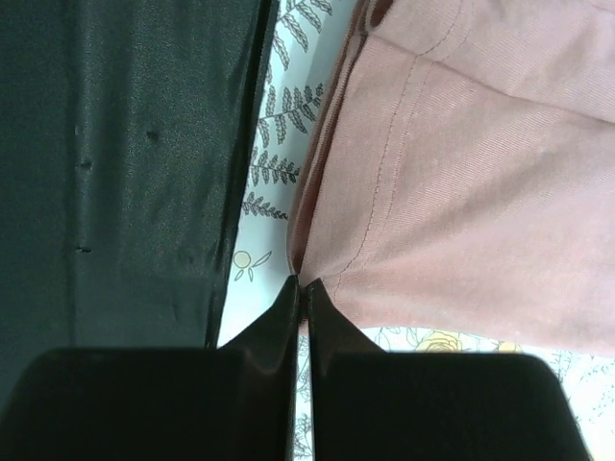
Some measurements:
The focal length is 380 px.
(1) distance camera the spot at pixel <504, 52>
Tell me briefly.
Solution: The depth is 134 millimeters.
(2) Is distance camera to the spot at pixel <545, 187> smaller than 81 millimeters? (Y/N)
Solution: N
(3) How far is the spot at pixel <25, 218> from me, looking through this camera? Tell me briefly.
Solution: About 158 millimeters.
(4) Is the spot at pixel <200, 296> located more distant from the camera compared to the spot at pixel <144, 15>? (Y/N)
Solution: Y
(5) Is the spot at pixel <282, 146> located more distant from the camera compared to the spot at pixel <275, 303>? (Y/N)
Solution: Y
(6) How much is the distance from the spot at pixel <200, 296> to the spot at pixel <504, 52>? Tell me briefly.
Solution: Somewhere around 160 millimeters.
